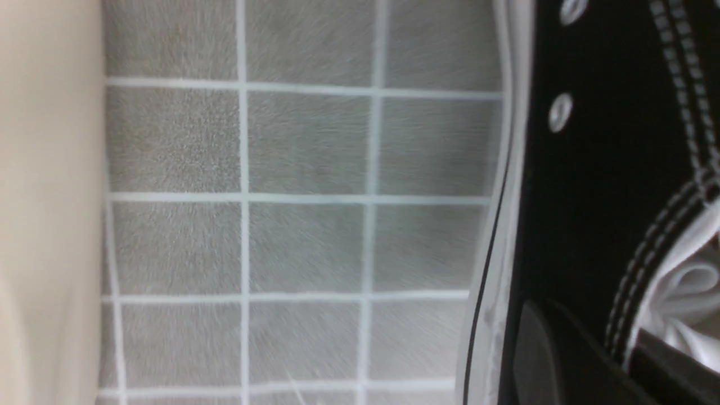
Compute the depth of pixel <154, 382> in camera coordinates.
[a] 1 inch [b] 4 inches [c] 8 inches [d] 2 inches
c

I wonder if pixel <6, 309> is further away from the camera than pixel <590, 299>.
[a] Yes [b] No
a

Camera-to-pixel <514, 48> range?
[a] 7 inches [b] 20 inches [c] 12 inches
a

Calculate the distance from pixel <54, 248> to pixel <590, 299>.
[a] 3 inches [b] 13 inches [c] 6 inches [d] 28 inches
c

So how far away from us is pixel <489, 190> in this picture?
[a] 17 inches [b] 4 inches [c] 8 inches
c

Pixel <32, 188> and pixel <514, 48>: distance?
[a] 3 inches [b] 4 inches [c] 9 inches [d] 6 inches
d

